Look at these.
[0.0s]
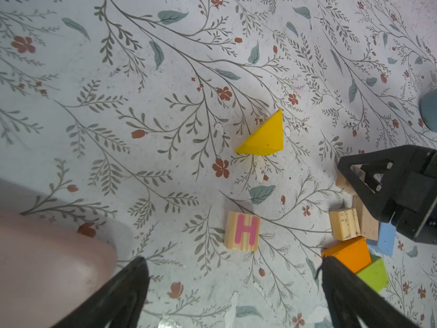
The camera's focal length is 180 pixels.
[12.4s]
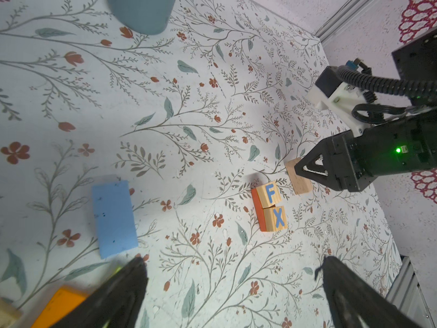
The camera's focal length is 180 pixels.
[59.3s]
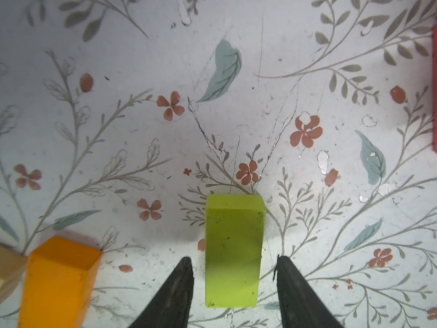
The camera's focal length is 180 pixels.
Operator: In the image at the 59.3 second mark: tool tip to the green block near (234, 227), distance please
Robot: 2.2 centimeters
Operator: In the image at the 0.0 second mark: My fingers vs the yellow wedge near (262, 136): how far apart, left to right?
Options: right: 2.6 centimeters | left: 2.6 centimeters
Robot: right: 2.6 centimeters
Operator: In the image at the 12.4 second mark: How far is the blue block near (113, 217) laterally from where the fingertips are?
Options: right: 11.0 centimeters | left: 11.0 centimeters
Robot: left: 11.0 centimeters
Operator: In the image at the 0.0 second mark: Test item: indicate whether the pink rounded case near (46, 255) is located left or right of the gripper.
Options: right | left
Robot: left
